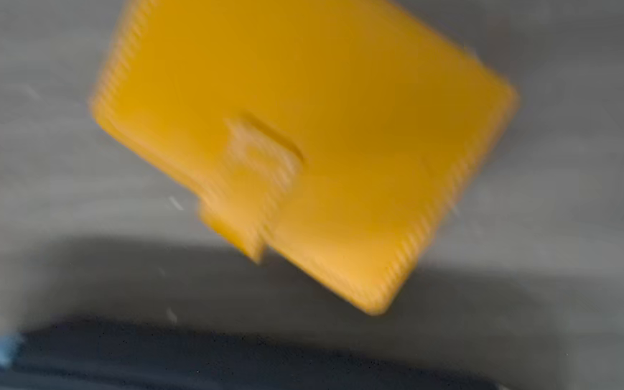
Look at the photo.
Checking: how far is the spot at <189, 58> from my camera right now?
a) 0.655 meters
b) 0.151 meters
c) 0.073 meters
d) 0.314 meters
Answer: b
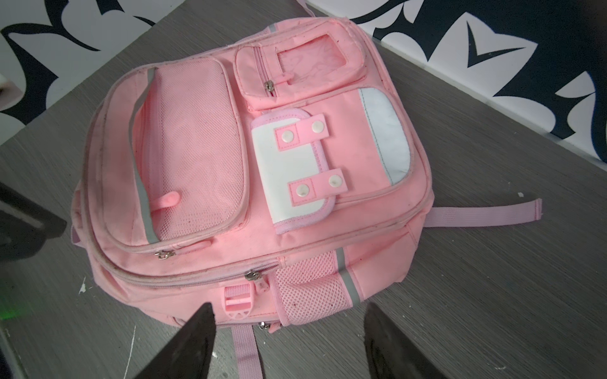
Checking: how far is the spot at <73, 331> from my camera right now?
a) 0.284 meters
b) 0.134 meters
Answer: a
